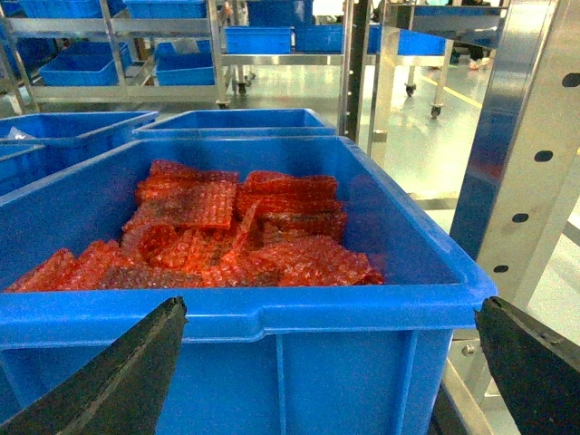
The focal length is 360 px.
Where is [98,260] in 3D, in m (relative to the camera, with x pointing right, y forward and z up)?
(-0.174, 0.321, -0.031)

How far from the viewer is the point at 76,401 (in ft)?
0.207

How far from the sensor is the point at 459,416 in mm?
282

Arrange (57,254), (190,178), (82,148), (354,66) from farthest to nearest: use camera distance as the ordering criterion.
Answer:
(354,66) → (82,148) → (190,178) → (57,254)

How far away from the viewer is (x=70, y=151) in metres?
0.629

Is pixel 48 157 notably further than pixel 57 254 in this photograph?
Yes

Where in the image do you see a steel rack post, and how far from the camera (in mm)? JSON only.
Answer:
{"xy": [526, 181], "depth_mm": 260}

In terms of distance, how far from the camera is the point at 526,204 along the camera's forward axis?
27.1 centimetres

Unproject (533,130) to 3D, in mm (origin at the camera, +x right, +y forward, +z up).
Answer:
(157, 241, 63)

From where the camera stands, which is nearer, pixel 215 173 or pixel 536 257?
pixel 536 257

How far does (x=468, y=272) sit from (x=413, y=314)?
0.045 metres

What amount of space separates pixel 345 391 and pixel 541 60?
22.7cm

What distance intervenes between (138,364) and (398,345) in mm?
145

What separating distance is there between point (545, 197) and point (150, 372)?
29.1cm

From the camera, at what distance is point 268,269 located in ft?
1.104

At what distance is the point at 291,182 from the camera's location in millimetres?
527

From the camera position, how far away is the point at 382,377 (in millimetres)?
198

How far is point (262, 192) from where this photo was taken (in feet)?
1.719
